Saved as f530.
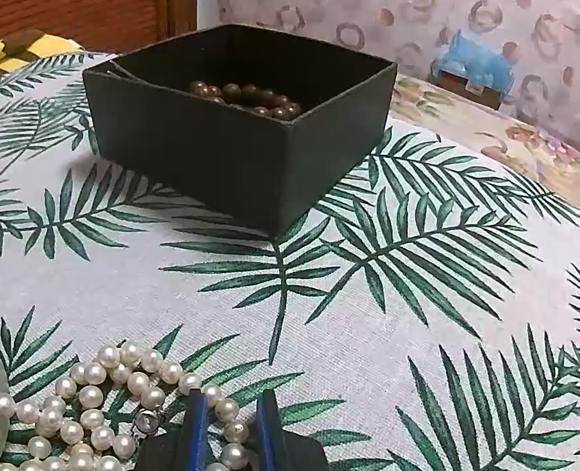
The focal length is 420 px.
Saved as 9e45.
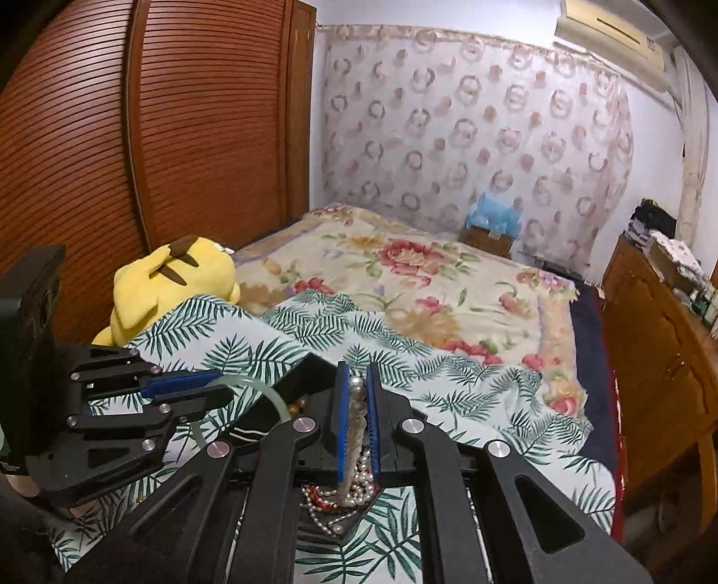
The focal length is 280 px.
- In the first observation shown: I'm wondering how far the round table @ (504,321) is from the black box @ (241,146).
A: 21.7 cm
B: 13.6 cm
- B
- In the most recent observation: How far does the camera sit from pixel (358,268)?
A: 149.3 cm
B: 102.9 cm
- B
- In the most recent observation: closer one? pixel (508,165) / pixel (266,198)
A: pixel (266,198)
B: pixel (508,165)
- A
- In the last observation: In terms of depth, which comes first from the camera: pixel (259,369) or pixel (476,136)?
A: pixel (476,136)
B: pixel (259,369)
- B
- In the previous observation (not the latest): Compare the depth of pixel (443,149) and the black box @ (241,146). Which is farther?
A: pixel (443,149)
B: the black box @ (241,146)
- A
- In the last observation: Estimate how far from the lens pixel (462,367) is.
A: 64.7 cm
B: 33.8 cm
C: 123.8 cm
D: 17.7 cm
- A
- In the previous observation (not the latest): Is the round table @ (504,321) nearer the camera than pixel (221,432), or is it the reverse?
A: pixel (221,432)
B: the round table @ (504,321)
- A
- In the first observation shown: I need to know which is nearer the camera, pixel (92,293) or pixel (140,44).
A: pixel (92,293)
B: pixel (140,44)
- A
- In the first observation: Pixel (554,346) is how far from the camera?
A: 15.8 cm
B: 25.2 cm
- A
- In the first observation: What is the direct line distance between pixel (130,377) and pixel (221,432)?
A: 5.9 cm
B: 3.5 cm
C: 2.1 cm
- B
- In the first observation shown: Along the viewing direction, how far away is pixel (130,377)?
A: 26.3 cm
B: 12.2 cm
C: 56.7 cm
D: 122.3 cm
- B
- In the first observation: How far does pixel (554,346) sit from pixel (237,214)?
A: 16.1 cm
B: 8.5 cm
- A
